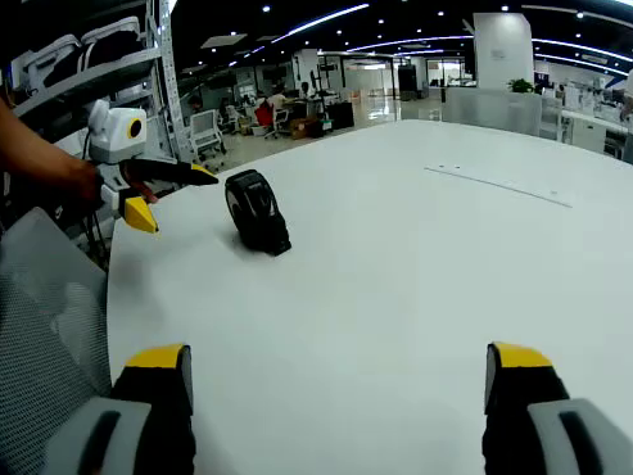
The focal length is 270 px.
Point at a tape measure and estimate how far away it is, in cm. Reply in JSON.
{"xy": [257, 217], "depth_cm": 29.9}
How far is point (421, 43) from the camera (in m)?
4.788
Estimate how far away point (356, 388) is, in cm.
15.5
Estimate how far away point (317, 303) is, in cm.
23.1
